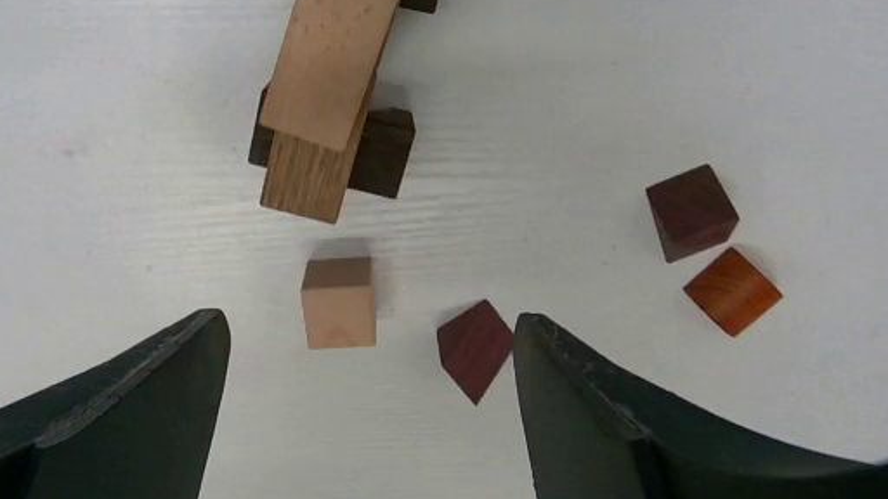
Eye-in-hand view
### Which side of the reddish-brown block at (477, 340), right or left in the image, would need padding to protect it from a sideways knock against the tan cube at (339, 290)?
Left

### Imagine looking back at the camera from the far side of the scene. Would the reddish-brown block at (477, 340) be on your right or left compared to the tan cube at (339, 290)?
Left

